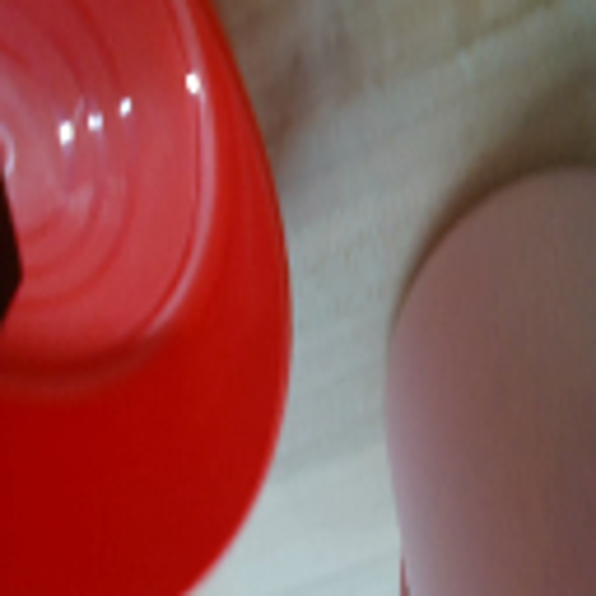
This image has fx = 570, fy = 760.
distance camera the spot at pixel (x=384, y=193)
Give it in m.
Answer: 0.119 m
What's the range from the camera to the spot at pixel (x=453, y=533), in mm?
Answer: 95 mm
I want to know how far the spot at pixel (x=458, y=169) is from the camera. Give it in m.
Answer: 0.118 m
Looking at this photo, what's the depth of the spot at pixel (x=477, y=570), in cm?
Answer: 8.8 cm
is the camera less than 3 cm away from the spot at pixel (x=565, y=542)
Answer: No
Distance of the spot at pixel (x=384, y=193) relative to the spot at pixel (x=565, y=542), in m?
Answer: 0.061 m
